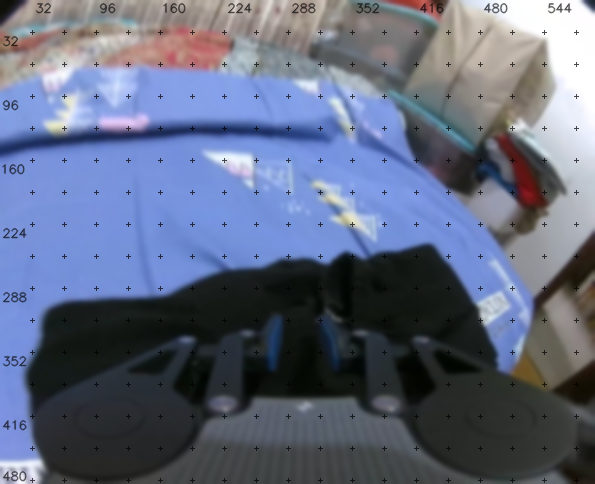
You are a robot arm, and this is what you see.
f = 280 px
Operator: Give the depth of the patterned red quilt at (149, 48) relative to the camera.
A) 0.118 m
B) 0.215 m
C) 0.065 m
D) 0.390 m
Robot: D
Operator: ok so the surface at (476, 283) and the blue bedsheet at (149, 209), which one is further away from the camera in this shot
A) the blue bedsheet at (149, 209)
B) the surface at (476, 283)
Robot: B
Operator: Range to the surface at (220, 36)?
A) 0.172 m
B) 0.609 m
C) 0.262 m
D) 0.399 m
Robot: B
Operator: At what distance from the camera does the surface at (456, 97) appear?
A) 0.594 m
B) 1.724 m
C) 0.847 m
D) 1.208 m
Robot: A
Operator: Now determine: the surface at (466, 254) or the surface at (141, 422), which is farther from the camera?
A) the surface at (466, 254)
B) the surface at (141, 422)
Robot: A
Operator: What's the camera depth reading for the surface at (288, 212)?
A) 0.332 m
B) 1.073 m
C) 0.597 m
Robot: A
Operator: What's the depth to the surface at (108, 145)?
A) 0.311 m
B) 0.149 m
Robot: A
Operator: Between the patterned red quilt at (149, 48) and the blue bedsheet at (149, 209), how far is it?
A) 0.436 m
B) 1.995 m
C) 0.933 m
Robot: A
